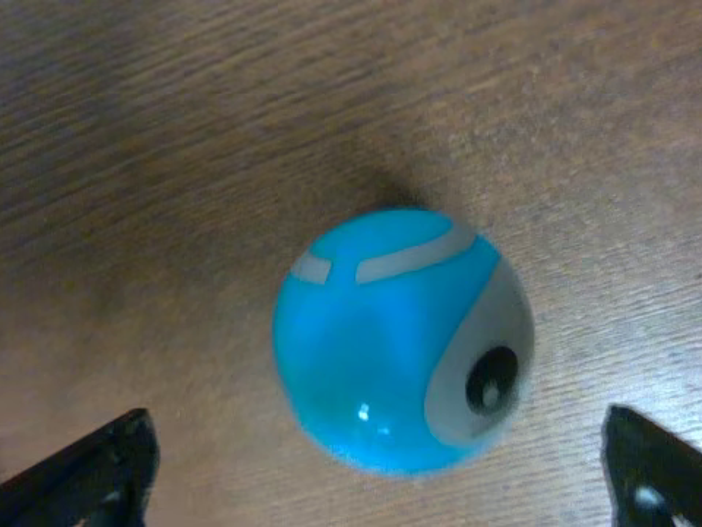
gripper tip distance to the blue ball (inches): 1
